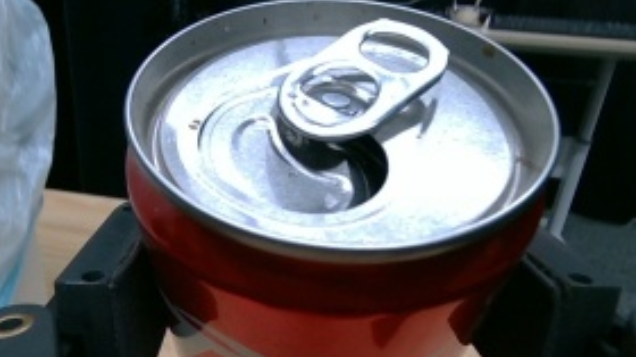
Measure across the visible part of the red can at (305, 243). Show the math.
Actual span ≈ 5.5 cm
Edges: (146, 243), (528, 243)
Span in pixels = 528 − 146 = 382 px
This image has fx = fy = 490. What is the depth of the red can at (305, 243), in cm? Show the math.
Depth = focal length × actual span ÷ span in pixels = 490 × 5.5 ÷ 382 = 7.1 cm
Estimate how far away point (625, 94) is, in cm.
169.8
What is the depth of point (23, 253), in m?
0.247
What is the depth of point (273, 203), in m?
0.071
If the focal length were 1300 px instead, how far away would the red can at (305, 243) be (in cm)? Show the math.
Depth = focal length × actual span ÷ span in pixels = 1300 × 5.5 ÷ 382 = 18.7 cm
